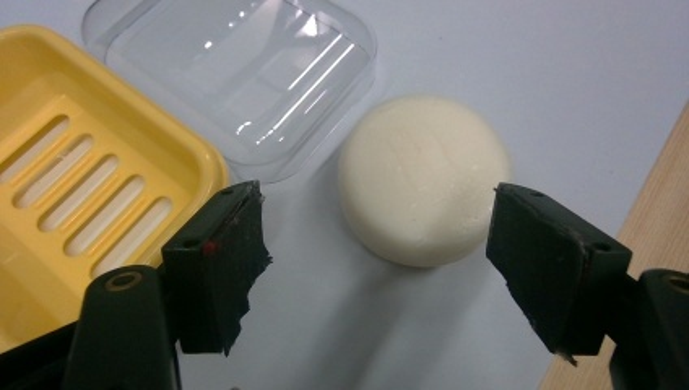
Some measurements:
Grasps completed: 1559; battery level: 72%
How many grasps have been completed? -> 1559 grasps
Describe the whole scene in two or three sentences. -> A smooth, round cream-colored object sits on a pale surface between two dark gripper fingers. A yellow slotted dish is at the left, with a clear plastic container behind it. A strip of light wood shows along the right side.
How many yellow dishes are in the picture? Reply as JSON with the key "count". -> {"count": 1}
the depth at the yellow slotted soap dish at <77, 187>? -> 6 inches
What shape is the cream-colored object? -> It is round with a smooth, domed look.
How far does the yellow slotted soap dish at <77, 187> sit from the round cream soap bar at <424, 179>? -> 6 inches
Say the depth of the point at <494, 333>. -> 6 inches
